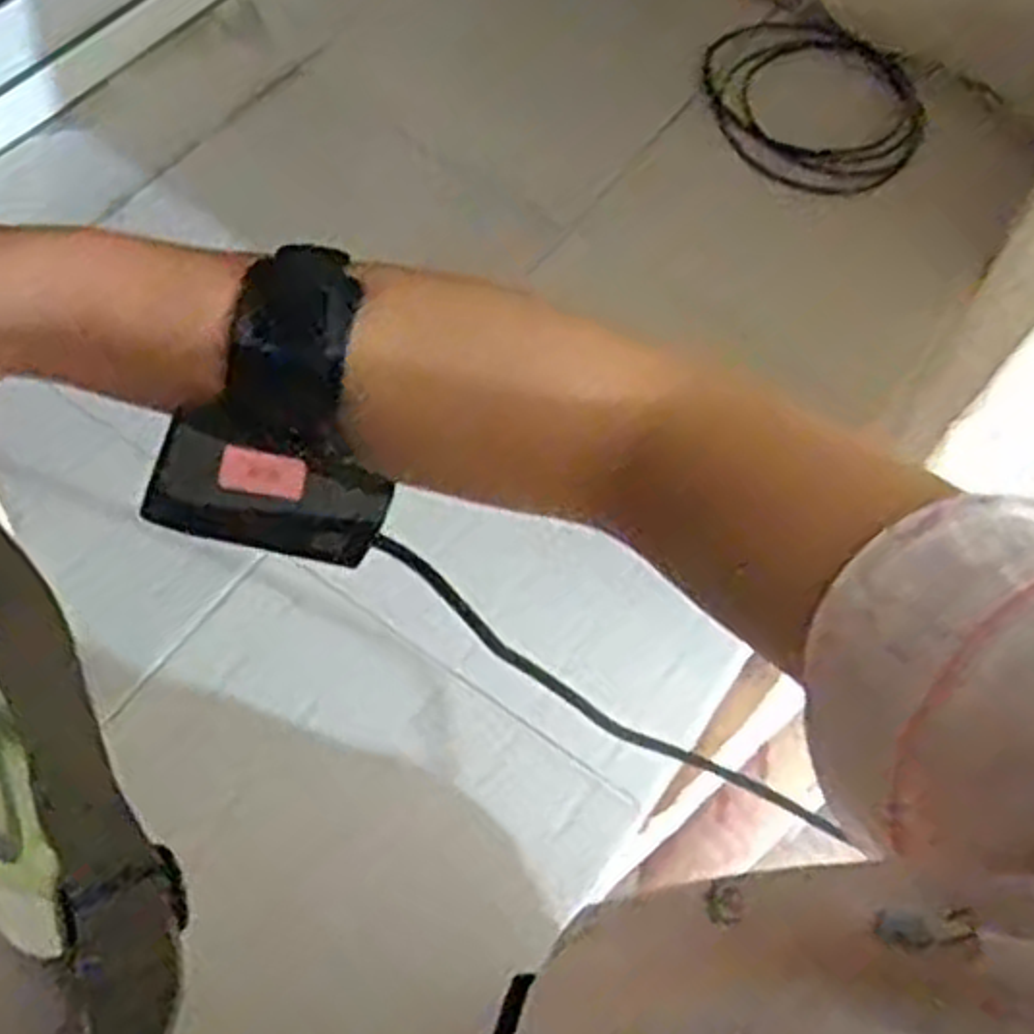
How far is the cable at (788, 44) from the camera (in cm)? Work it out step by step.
Opposite edges: (705, 105), (925, 105)
Real span ~ 16.7 cm
Span in the image = 925 - 705 = 220 px
Focal length ~ 1230 px
Distance = focal length * real span / span in the image = 1230 * 16.7 / 220 = 93.4 cm
